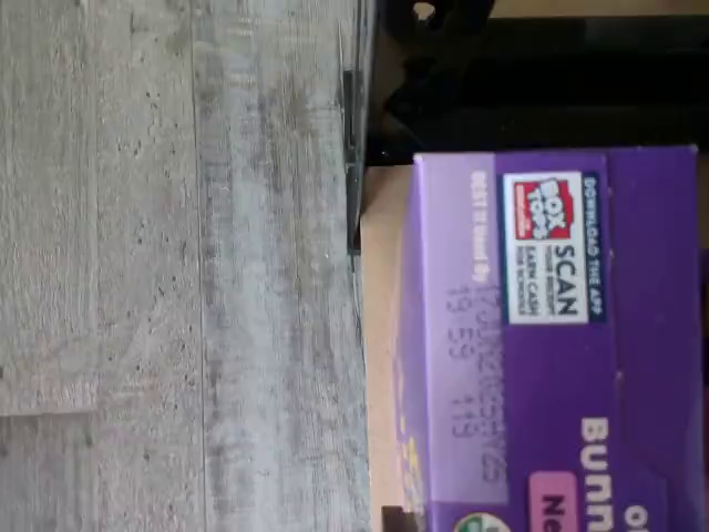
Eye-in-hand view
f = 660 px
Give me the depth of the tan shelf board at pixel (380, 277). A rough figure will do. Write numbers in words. twelve inches
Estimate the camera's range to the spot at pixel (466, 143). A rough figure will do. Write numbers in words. eleven inches
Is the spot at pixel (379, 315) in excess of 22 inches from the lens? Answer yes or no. no
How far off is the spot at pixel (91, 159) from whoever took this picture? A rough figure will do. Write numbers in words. fifteen inches
